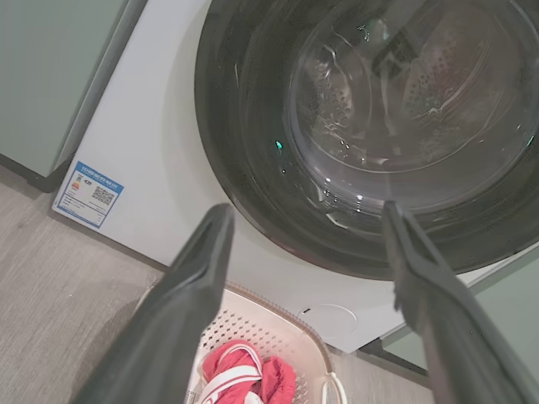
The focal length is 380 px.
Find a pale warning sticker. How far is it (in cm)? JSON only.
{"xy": [91, 191], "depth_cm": 55.9}
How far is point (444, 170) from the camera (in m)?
0.528
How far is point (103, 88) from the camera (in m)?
0.461
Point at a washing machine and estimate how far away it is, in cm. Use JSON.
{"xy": [459, 58], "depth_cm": 43.6}
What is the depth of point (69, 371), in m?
0.483
